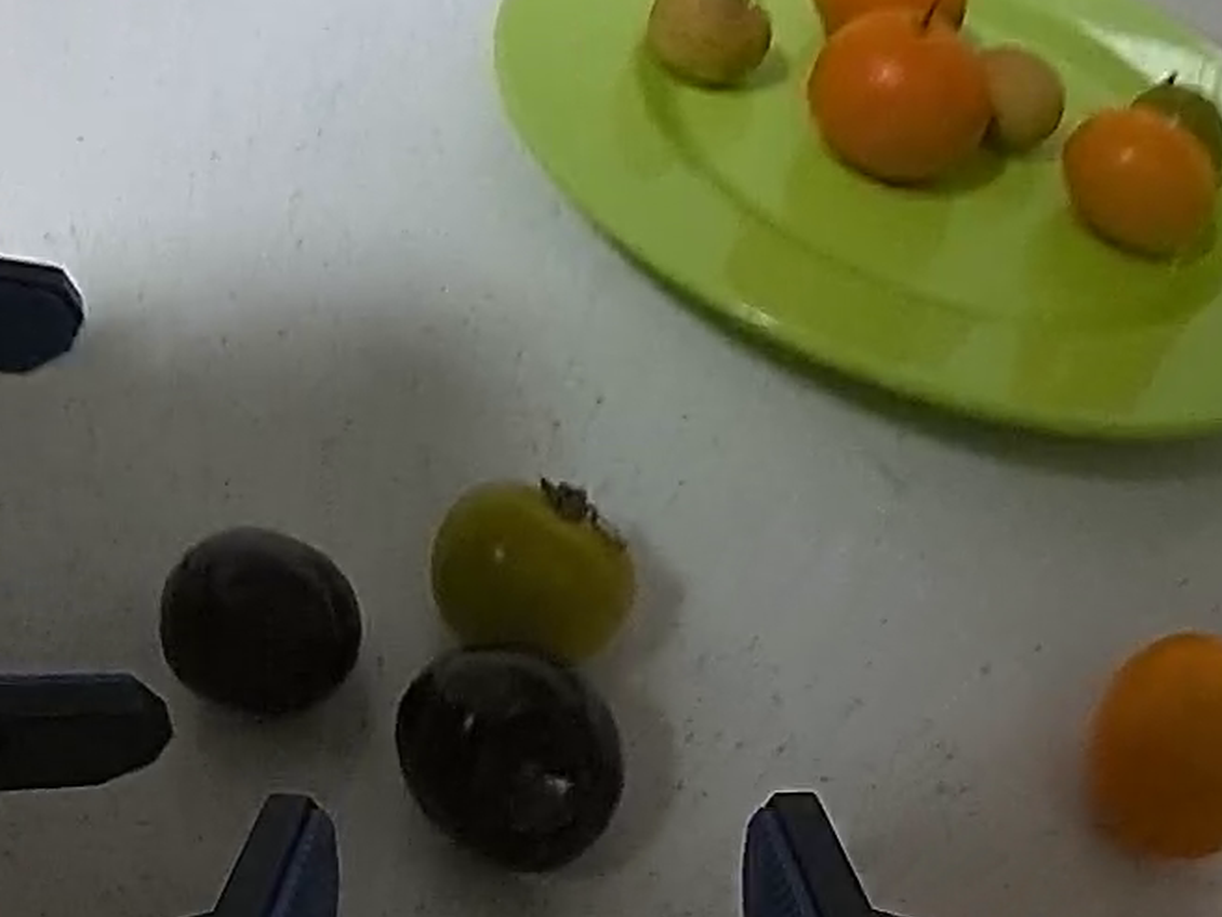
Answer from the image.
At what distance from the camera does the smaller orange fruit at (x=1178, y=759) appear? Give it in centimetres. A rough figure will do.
The depth is 14 cm.
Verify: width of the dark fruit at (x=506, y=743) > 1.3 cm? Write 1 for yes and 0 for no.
1
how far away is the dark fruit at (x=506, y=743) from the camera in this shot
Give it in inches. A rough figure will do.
Estimated at 5 in.
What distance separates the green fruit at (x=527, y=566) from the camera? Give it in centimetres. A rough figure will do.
The depth is 16 cm.
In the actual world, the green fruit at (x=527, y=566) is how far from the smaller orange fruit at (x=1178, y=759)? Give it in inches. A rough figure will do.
~4 in
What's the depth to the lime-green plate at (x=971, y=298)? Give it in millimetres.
About 222 mm.
